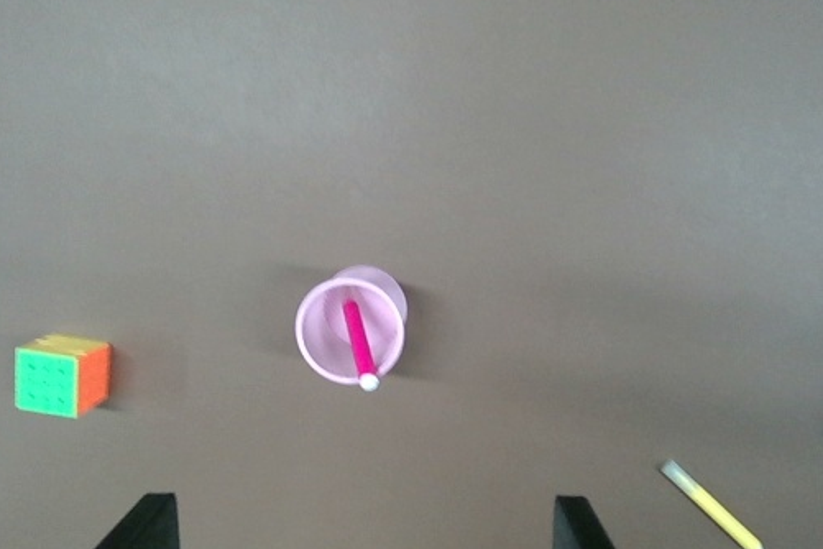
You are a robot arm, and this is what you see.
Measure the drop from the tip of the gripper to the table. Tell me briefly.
To bring its tips level with the table, the hand must descend 45.9 cm.

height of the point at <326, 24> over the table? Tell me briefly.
Relative to the table, the height of the point at <326, 24> is 0.0 cm.

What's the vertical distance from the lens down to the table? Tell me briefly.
The camera is 60.7 cm above the table.

